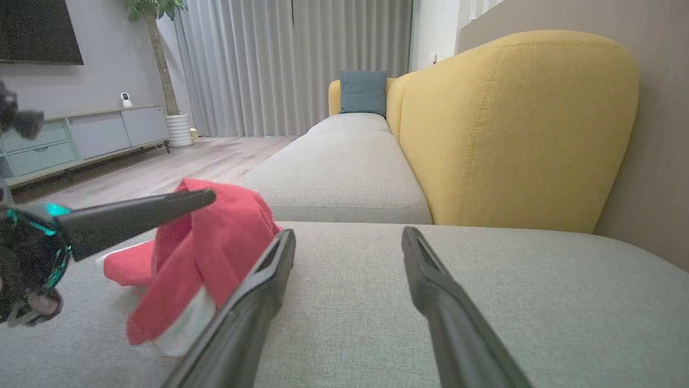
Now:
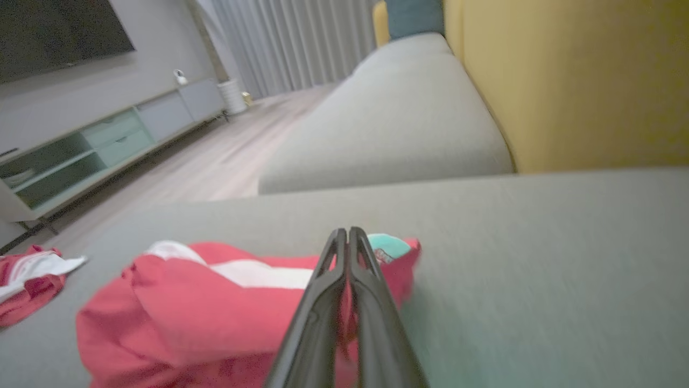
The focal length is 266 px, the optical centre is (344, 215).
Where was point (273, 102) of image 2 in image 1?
[221, 143]
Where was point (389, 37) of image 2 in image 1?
[340, 110]
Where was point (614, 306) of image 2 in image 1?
[490, 301]
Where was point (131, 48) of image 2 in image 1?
[79, 62]
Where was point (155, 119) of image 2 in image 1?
[86, 136]
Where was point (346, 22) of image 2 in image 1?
[304, 89]
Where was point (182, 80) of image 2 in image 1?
[127, 103]
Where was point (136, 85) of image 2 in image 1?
[73, 98]
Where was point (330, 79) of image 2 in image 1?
[282, 133]
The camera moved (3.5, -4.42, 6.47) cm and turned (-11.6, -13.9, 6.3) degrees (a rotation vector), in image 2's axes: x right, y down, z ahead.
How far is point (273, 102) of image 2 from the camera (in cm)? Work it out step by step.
Same point in image 1: (221, 143)
Lens distortion: small
Without the rotation = (221, 143) rotated by (11.6, 13.9, -6.3) degrees = (277, 101)
Disparity in x = 277 - 273 = 4 px, too small to triangulate
Depth ≈ 332.8 cm
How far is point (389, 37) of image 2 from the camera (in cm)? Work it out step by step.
Same point in image 1: (340, 110)
Lens distortion: small
Without the rotation = (340, 110) rotated by (11.6, 13.9, -6.3) degrees = (392, 35)
Disparity in x = 392 - 389 = 3 px, too small to triangulate
Depth ≈ 230.0 cm
